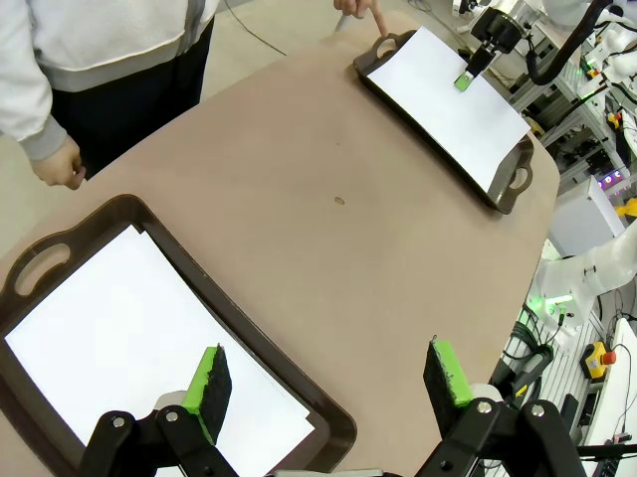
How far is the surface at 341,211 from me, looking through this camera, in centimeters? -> The depth of the surface at 341,211 is 49.1 centimeters.
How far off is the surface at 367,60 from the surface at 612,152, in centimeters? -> The real-world distance between the surface at 612,152 and the surface at 367,60 is approximately 179.7 centimeters.
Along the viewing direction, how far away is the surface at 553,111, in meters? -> The depth of the surface at 553,111 is 2.011 meters.
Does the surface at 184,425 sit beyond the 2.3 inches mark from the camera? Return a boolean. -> True
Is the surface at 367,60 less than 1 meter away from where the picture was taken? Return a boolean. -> True
